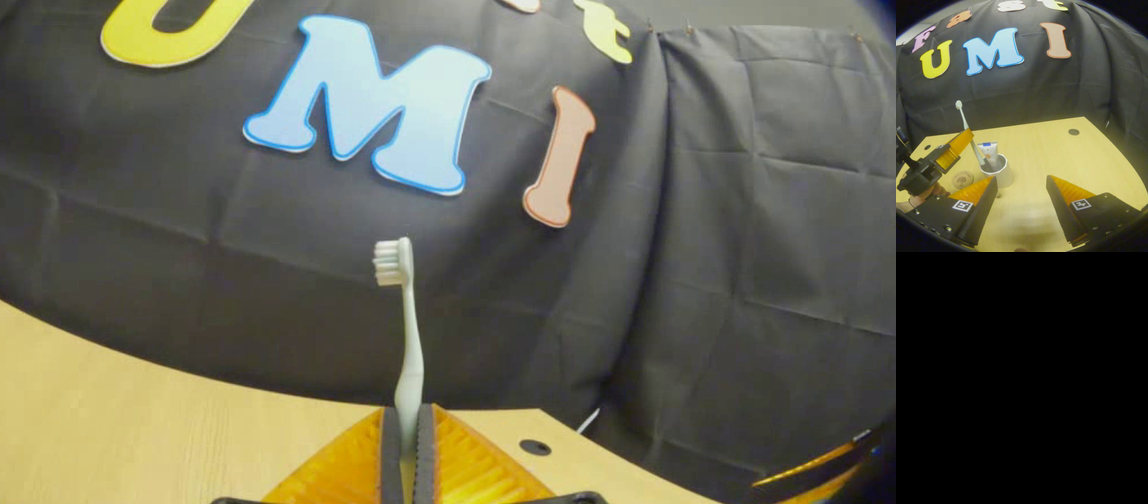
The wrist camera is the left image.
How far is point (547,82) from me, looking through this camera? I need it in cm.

I'd estimate 77.2 centimetres.

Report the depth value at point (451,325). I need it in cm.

That's 70.4 centimetres.

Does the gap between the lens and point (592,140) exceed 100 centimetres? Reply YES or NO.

NO.

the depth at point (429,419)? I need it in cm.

It's roughly 11.0 centimetres from the lens.

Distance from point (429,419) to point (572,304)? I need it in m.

They're about 0.786 metres apart.

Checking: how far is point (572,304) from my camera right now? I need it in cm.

83.1 centimetres, roughly.

